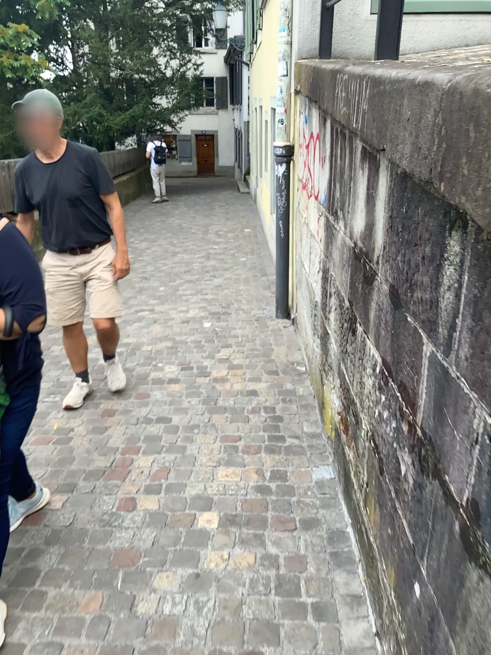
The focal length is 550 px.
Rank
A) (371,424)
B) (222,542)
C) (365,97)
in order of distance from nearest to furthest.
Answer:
(365,97) < (371,424) < (222,542)

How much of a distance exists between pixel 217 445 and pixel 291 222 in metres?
2.19

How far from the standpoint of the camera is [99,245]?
2869mm

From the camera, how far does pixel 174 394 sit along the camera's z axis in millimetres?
3248

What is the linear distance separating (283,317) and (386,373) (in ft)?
10.4

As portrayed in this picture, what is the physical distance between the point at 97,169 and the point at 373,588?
2258mm

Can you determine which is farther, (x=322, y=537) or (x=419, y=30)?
(x=419, y=30)

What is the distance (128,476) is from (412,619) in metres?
1.52

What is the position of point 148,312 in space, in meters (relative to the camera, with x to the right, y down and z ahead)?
(-0.85, -0.07, 4.86)

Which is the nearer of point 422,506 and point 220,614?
point 422,506

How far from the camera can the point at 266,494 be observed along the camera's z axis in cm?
229

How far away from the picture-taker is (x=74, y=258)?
2852mm

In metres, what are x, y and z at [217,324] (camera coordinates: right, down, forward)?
(-0.22, 0.04, 4.43)

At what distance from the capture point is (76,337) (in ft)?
9.81

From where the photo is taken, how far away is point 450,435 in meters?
0.98

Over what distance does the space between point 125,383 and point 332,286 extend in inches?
63.6

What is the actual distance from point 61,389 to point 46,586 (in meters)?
1.74

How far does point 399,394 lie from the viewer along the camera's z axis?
1321 millimetres

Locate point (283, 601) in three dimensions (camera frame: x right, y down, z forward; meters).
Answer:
(0.13, 0.89, 1.74)

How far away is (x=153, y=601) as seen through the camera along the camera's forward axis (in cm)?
176

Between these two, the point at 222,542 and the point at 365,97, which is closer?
the point at 365,97

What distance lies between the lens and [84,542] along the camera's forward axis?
203 centimetres

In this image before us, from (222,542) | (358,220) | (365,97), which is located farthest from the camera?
(222,542)
